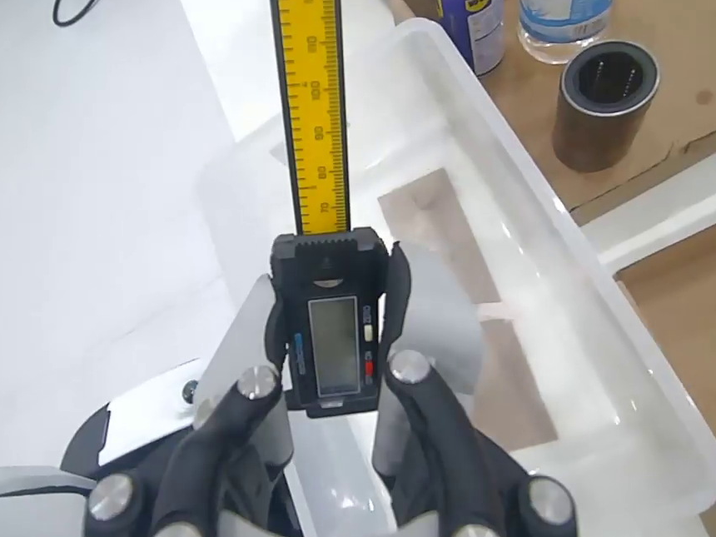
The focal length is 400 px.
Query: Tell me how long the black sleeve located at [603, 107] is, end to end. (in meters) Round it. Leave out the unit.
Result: 0.08
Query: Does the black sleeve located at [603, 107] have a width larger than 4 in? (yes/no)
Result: No.
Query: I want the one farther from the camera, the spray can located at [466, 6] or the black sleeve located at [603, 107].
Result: spray can
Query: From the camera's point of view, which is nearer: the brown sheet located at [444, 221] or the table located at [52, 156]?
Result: brown sheet
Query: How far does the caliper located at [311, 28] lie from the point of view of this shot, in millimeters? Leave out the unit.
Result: 92
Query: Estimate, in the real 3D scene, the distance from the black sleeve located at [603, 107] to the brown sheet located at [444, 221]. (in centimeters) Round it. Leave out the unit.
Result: 13
